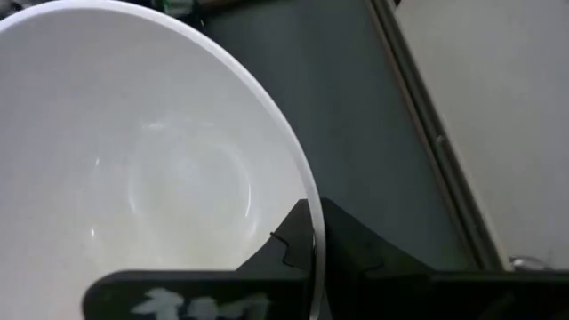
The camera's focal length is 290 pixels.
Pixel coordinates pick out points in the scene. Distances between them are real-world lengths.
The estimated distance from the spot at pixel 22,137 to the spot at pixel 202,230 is 8.7 cm.
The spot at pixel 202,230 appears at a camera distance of 14.4 cm.
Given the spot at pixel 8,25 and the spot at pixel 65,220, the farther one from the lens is the spot at pixel 65,220.
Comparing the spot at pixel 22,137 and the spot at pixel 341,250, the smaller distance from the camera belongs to the spot at pixel 341,250.
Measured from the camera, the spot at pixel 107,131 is 13.4 cm away.
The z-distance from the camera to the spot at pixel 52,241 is 13.4 cm.
